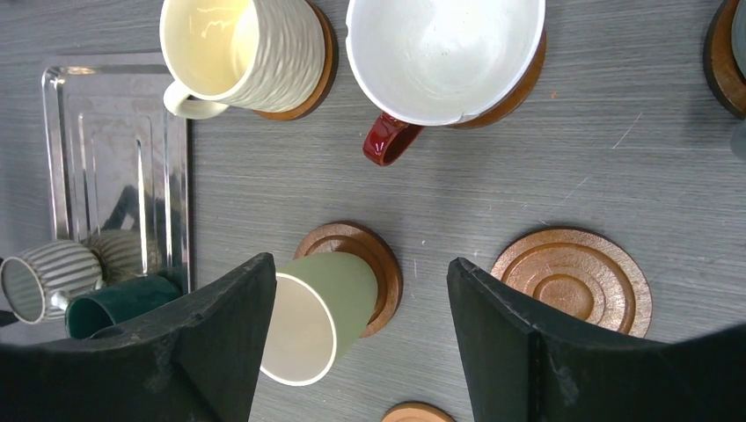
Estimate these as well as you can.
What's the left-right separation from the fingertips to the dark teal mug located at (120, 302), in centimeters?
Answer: Close to 25.7 centimeters to the left.
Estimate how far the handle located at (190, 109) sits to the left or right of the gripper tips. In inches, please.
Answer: Estimate: 5.9 inches to the left.
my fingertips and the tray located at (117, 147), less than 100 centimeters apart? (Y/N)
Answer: Y
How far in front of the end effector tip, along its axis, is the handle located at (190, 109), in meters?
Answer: 0.198 meters forward.
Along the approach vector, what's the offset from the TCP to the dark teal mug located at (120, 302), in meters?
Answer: 0.102 meters or so.
